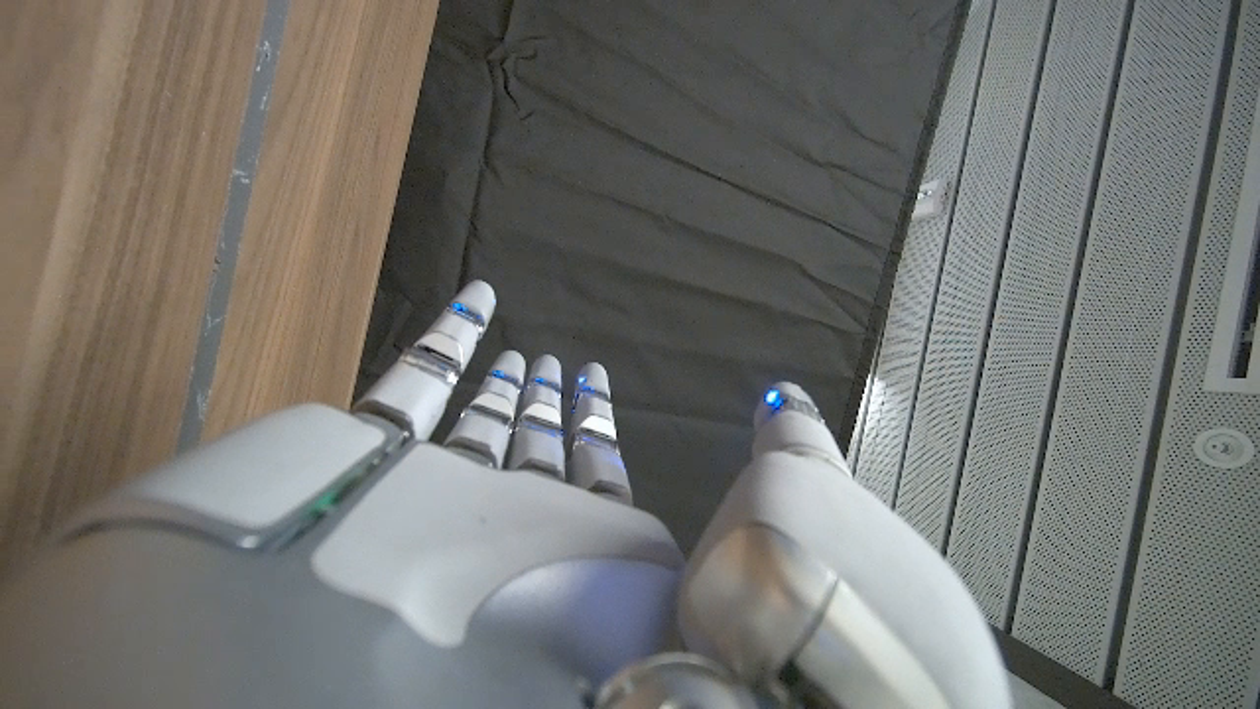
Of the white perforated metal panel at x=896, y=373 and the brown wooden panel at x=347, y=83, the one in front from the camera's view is the brown wooden panel.
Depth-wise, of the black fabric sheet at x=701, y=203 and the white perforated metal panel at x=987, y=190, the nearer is the black fabric sheet.
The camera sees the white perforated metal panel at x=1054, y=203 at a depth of 1.249 m.
